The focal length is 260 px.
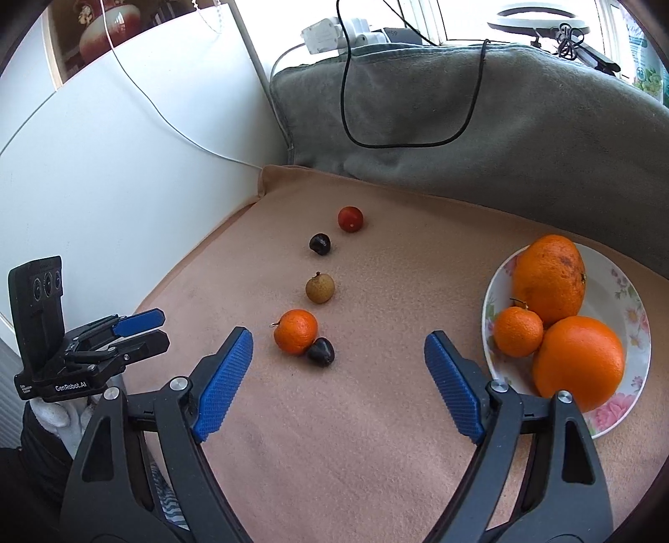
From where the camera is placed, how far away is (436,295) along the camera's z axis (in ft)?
0.723

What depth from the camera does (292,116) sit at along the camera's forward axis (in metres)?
0.376

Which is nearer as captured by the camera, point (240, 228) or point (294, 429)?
point (294, 429)

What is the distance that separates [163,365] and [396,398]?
27.0 centimetres

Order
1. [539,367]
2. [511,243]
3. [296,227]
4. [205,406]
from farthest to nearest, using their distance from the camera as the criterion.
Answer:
[296,227] → [511,243] → [539,367] → [205,406]

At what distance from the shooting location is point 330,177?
39.3cm

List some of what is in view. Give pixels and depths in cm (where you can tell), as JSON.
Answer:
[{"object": "plate", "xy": [627, 301]}, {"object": "tangerine", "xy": [295, 331], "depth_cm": 20.6}]

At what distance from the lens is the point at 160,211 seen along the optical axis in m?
0.327

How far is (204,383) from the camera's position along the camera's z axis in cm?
7.1

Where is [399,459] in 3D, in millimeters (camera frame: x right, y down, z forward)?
(44, 135, 136)

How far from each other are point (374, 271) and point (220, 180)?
1.004ft

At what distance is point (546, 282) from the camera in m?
0.131

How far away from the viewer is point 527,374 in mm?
133

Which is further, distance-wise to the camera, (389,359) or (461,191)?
(461,191)

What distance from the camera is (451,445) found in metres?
0.132

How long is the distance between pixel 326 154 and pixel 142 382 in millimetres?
439

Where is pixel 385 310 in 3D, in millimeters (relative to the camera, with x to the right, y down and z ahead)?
(44, 42, 228)

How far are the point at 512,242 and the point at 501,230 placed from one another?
19mm
